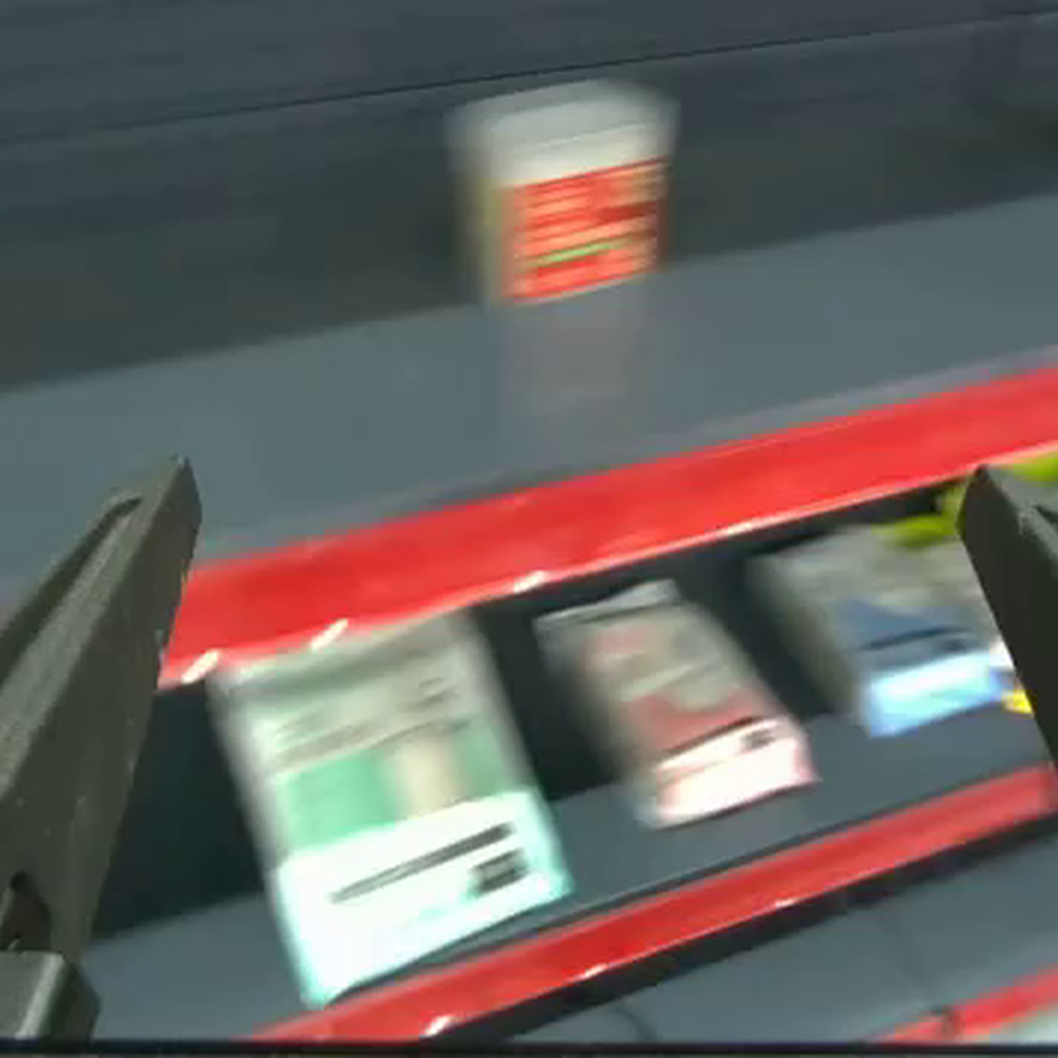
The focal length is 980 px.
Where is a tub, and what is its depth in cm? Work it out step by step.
Pixel: (566, 191)
Edges: (556, 88), (590, 290)
Apparent span = √((590 − 556)² + (290 − 88)²) = 205 px
Actual span ≈ 10.1 cm
Depth = focal length × actual span ÷ apparent span = 980 × 10.1 ÷ 205 = 48.3 cm
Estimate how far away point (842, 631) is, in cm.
81.5
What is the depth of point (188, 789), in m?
0.777
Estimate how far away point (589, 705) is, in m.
0.801
